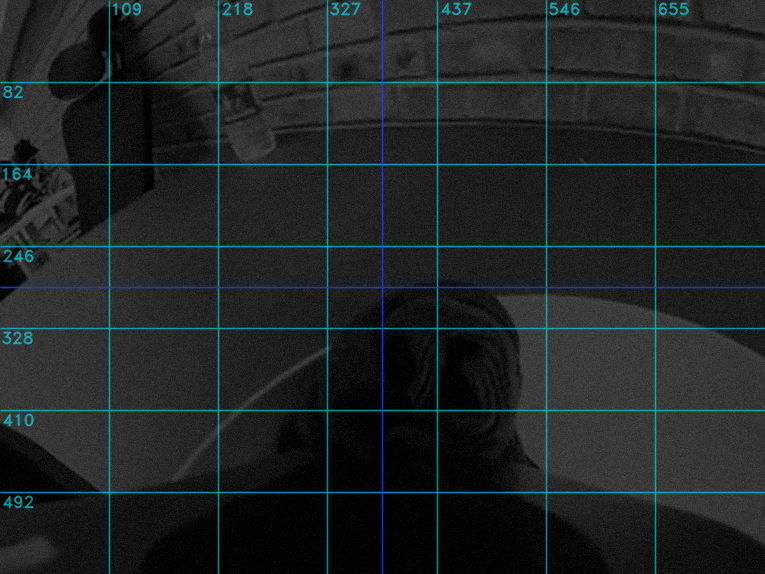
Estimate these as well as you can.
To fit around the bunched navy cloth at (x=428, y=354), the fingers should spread 0.062 m.
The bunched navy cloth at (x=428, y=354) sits 0.101 m from the camera.
